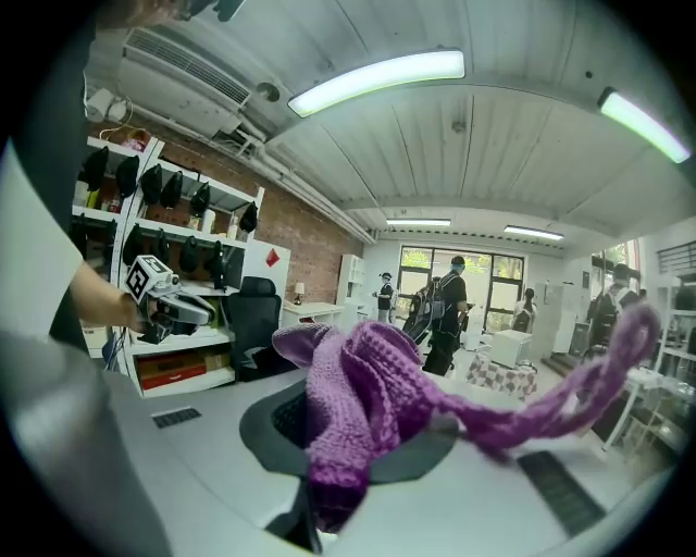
The camera's distance to the spot at (260, 226) comes out to two hundred sixteen centimetres.
The distance from the camera to the spot at (303, 244) is three hundred one centimetres.
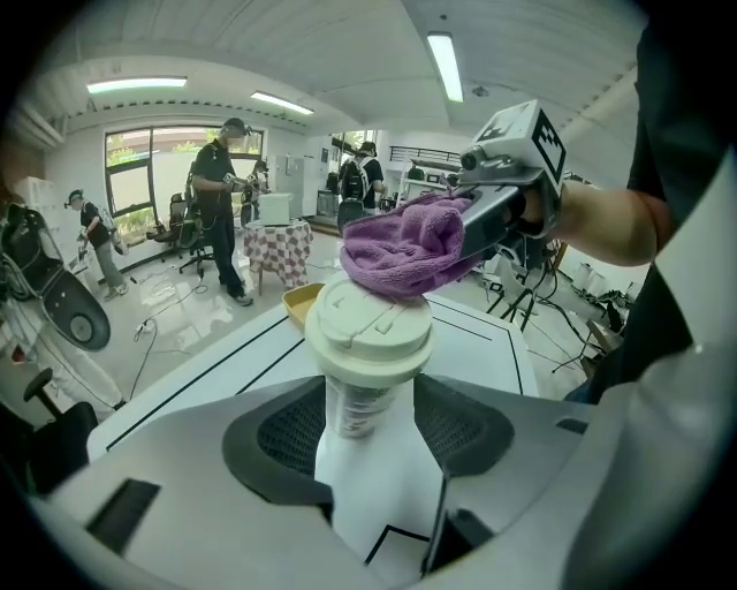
The camera's distance to the spot at (264, 196) comes out to one hundred twenty-five centimetres.
The distance from the camera to the spot at (290, 140) is three hundred fifty centimetres.
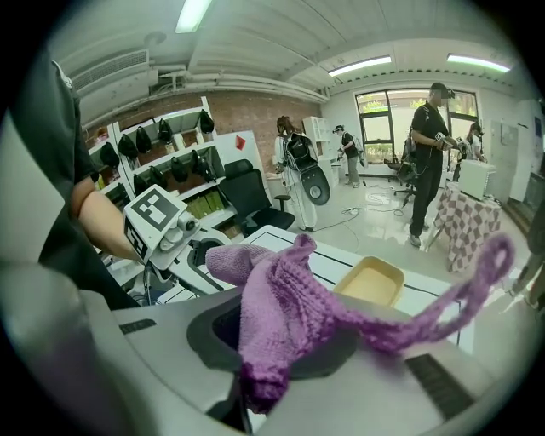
The camera's distance to the spot at (339, 198) comes out to two hundred sixty-six centimetres.
The distance from the camera to the spot at (217, 172) is one hundred sixty-one centimetres.
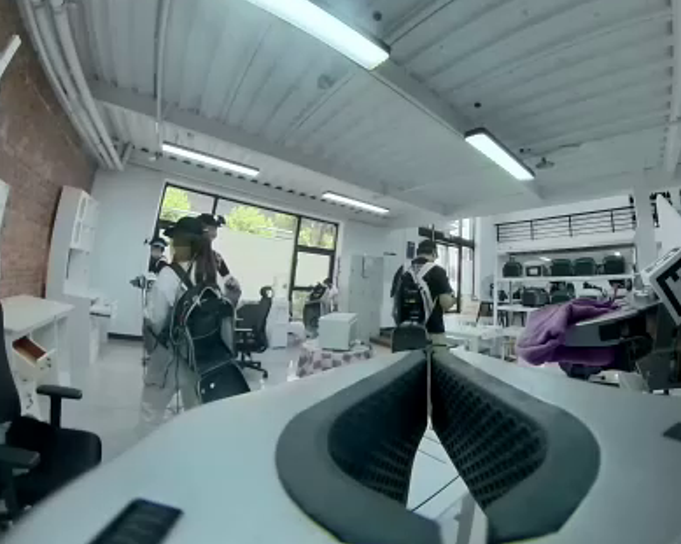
The camera's distance to the spot at (398, 139) comes out to two hundred seventy-eight centimetres.
The distance from the camera to the cloth at (541, 334) is twenty-four centimetres.
